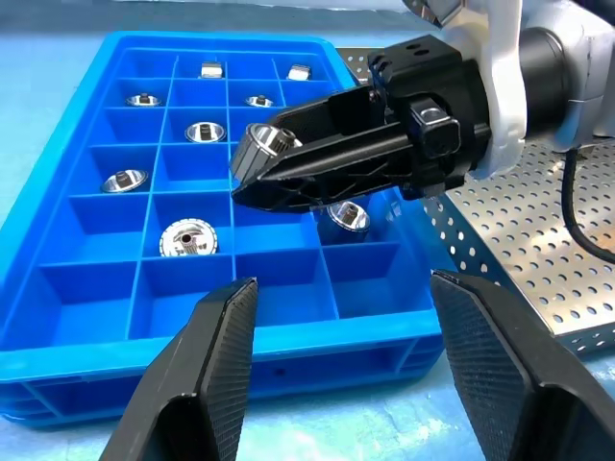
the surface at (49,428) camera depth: 7.3 in
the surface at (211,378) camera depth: 2.6 in
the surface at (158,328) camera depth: 8.6 in
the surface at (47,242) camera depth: 8.2 in
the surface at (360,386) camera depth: 8.6 in
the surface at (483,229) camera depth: 12.2 in
